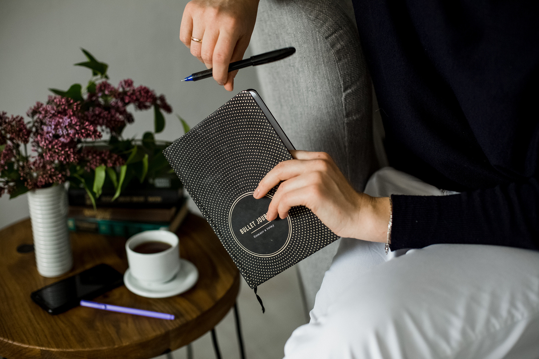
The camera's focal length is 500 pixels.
The black pen seen at <246, 62> width in centimetres?
0.9 centimeters
The black polka dot notebook width in centimetres?
13.1 centimeters
The purple pen seen at <125, 310> width in centimetres?
0.8 centimeters
